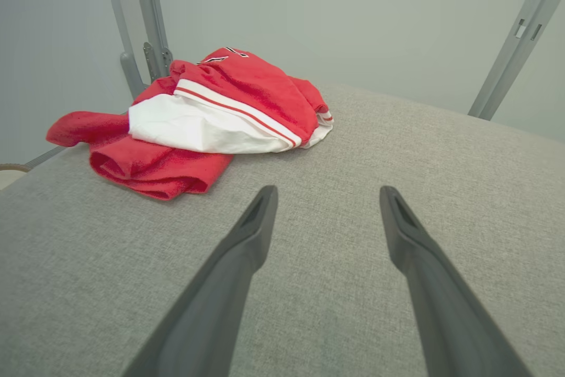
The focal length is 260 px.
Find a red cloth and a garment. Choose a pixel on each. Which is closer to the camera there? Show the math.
Red cloth: pixel (164, 172), depth ≈ 20.2 cm
Garment: pixel (240, 109), depth ≈ 25.7 cm
Compare the depths: 20.2 < 25.7
Closer to the camera: red cloth
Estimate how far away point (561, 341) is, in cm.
15.5
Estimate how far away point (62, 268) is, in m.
0.16
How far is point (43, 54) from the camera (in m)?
0.53
